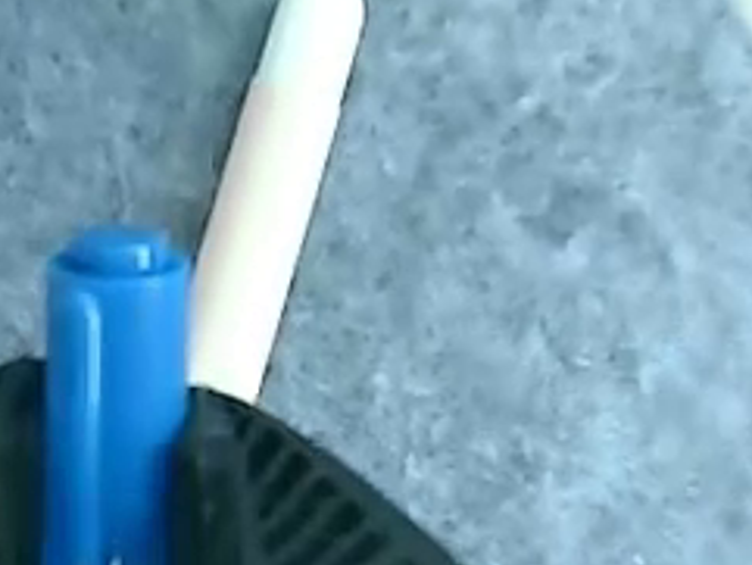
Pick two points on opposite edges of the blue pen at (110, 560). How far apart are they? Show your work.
Physical size ≈ 1.1 cm
Edge pixels: (41, 559), (169, 561)
Size in the image = √((169 − 41)² + (561 − 559)²) = 128 px
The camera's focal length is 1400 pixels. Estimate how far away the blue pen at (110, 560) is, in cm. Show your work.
Distance = focal length × physical size / size in the image = 1400 × 1.1 / 128 = 12.0 cm
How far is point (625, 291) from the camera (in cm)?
18.8
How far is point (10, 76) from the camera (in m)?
0.182
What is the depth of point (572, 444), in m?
0.186
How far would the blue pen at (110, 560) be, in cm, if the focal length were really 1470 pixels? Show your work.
Distance = focal length × physical size / size in the image = 1470 × 1.1 / 128 = 12.6 cm
